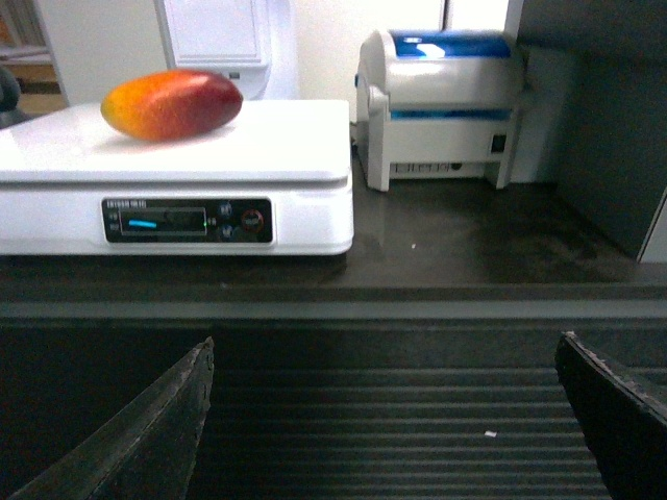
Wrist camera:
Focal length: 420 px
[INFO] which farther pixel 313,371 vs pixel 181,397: pixel 313,371
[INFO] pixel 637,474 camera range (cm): 8
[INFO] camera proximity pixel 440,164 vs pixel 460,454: pixel 460,454
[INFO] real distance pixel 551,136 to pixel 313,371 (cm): 38
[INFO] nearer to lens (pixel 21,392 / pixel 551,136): pixel 21,392
